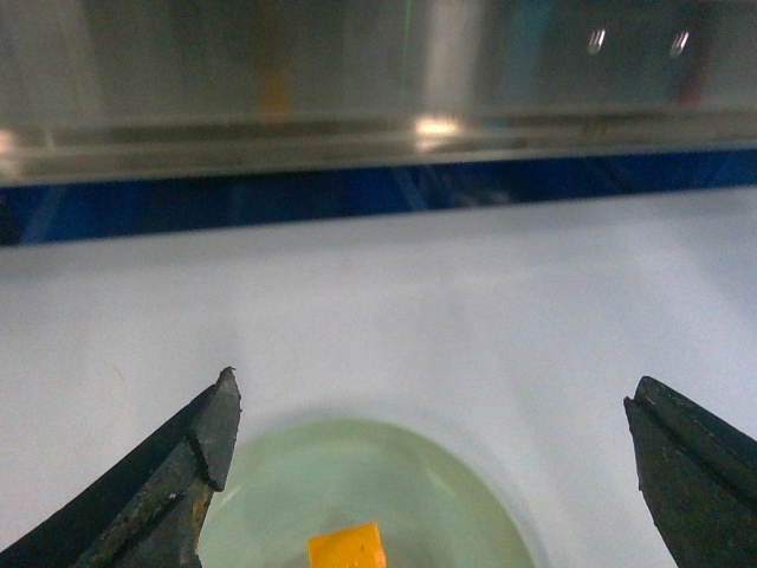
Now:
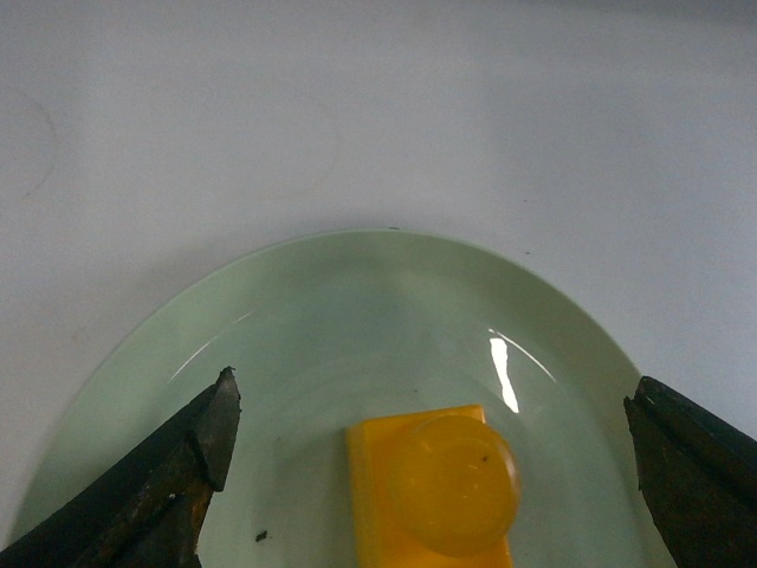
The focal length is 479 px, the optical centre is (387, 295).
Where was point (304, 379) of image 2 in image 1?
[280, 522]
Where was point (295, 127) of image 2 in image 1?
[269, 356]
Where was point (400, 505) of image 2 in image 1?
out of view
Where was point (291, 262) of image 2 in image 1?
[269, 448]
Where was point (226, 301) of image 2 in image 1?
[230, 477]
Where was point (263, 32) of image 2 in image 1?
[247, 296]
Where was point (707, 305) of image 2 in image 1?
[555, 436]
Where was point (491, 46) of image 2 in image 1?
[394, 280]
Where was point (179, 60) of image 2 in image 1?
[196, 323]
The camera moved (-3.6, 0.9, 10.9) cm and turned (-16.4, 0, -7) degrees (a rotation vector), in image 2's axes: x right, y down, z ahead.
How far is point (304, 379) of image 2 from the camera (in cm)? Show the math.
Same point in image 1: (280, 522)
Lens distortion: small
With the camera's turn undone = (280, 522) rotated by (16.4, 0, 7) degrees = (272, 358)
Parallax in x = 272 − 304 = -32 px
Pixels from centre = 272 − 387 = -115 px
Depth = (focal length × move right − pixels from centre × move ahead) ÷ parallax = (479 × (-3.6) − (-115) × 10.9) ÷ (-32) = (-1724.4 − (-1253.5)) ÷ (-32) = -470.9 ÷ (-32) = 14.7 cm
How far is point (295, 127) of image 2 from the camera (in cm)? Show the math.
Same point in image 1: (269, 356)
Lens distortion: small
With the camera's turn undone = (269, 356) rotated by (16.4, 0, 7) degrees = (270, 203)
Parallax in y = 203 − 127 = 76 px
Pixels from centre = 203 − 295 = -92 px
Depth = (focal length × move down − pixels from centre × move ahead) ÷ parallax = (479 × 0.9 − (-92) × 10.9) ÷ 76 = (431.1 − (-1002.8)) ÷ 76 = 1433.9 ÷ 76 = 18.9 cm
